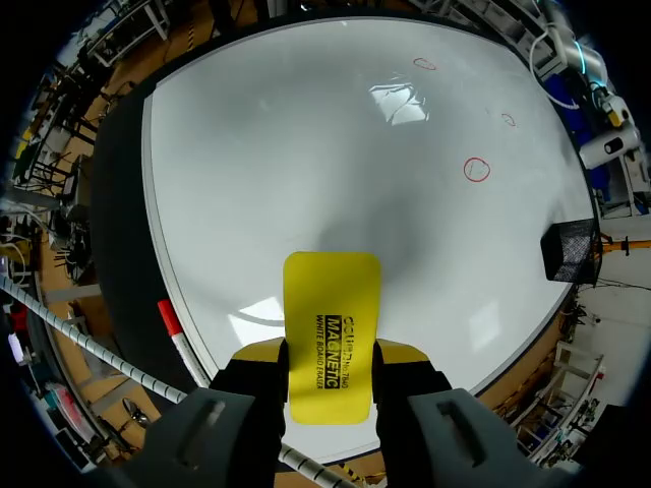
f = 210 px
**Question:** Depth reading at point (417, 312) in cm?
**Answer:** Around 18.3cm

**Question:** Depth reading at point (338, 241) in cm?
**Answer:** Around 18.0cm

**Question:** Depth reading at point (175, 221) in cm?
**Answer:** Around 17.1cm

